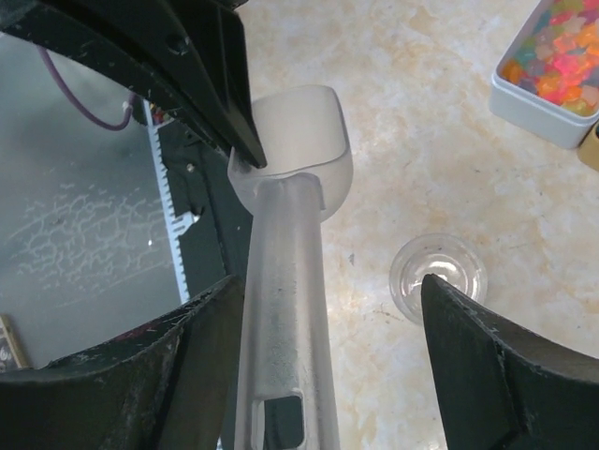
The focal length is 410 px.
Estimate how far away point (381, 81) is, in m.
0.463
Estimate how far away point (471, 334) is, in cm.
9.2
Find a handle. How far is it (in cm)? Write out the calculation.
Pixel: (285, 356)
Edges: (244, 311), (326, 311)
Size in the image = 326 - 244 = 82 px
Physical size ~ 2.7 cm
Depth = focal length * physical size / size in the image = 410 * 2.7 / 82 = 13.5 cm
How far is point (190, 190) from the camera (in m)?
0.501
